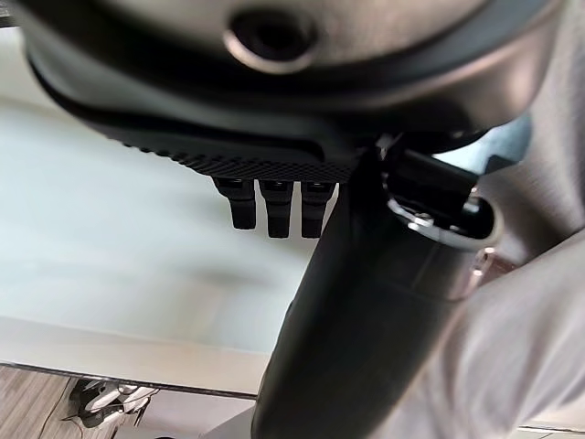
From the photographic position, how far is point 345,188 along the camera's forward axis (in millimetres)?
78

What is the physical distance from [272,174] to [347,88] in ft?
0.137

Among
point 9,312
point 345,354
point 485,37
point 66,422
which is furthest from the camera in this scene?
point 66,422

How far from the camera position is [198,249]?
31.9cm

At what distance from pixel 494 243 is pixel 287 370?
0.072 meters

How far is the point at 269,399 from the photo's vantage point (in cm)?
10.1

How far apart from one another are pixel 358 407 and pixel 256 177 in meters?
0.079

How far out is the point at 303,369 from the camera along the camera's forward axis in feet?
0.287

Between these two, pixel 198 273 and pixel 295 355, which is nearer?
pixel 295 355

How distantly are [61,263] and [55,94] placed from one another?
11.31 inches

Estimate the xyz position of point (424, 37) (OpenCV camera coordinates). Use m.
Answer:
(0.020, -0.032, 0.047)

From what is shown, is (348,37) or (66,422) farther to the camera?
(66,422)

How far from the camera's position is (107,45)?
49 millimetres

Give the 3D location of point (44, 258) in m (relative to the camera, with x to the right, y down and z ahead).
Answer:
(-0.255, 0.027, 0.269)

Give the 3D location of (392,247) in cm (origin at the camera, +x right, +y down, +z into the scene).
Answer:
(2.1, 0.4, 6.7)

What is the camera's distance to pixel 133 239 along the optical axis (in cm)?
30.7

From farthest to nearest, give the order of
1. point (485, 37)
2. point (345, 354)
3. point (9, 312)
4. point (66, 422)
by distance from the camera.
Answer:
point (66, 422), point (9, 312), point (345, 354), point (485, 37)

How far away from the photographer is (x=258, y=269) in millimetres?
319

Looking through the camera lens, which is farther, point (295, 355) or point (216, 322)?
point (216, 322)

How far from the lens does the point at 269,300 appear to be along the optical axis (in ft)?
0.971

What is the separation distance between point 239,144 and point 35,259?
1.055ft

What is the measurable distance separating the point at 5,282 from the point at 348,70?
13.82 inches

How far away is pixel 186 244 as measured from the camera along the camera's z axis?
0.318 metres
